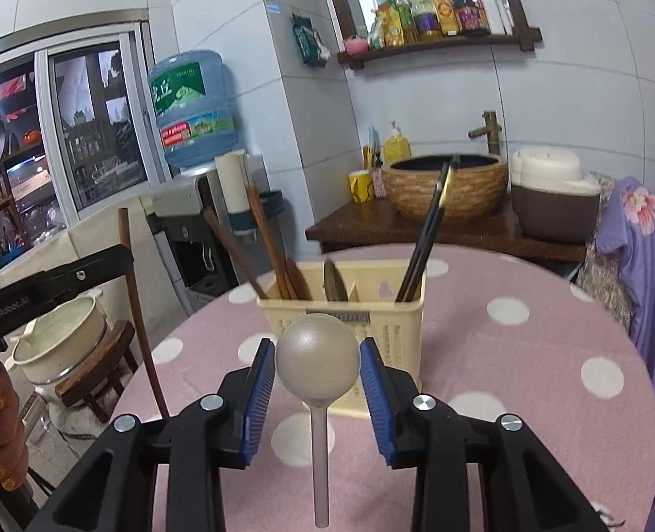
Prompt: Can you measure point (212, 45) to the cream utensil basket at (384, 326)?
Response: Point (212, 45) and the cream utensil basket at (384, 326) sit about 45.0 in from each other.

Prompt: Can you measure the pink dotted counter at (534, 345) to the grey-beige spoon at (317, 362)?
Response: The pink dotted counter at (534, 345) and the grey-beige spoon at (317, 362) sit about 13.9 in from each other.

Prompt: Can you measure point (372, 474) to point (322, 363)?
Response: Point (372, 474) and point (322, 363) sit about 7.9 in from each other.

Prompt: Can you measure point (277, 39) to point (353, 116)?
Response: Point (277, 39) and point (353, 116) sit about 19.0 in from each other.

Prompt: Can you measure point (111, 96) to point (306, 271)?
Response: Point (111, 96) and point (306, 271) sit about 45.6 in from each other.

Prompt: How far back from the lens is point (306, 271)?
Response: In this image, the depth of point (306, 271) is roughly 12.1 in.

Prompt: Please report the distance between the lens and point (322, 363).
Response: From the lens, point (322, 363) is about 4.6 in away.

